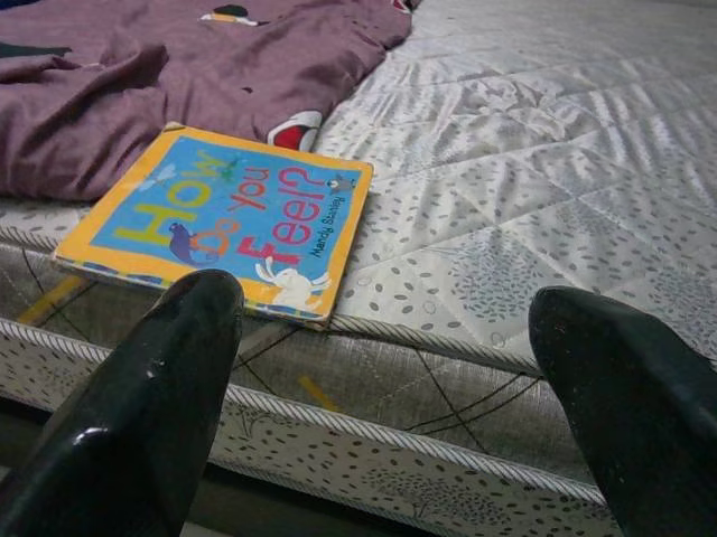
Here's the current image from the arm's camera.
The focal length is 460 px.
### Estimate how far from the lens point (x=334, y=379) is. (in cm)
29.8 cm

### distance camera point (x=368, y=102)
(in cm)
56.0 cm

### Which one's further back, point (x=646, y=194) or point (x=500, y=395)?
point (x=646, y=194)

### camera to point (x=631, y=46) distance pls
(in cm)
85.2 cm

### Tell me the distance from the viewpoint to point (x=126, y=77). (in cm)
41.2 cm

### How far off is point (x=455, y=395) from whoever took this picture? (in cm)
28.2 cm

